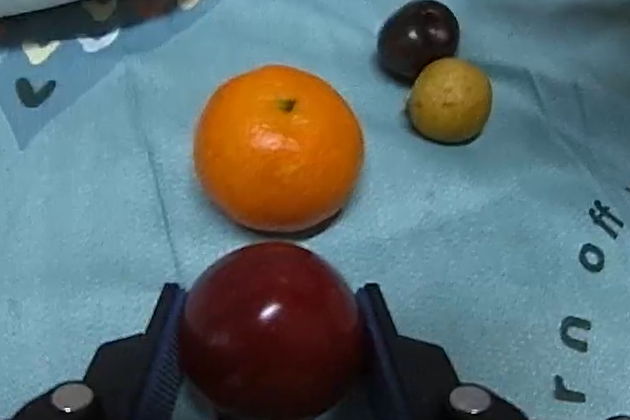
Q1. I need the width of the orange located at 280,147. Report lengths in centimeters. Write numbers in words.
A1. four centimetres

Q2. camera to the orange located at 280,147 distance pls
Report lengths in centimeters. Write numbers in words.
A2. thirteen centimetres

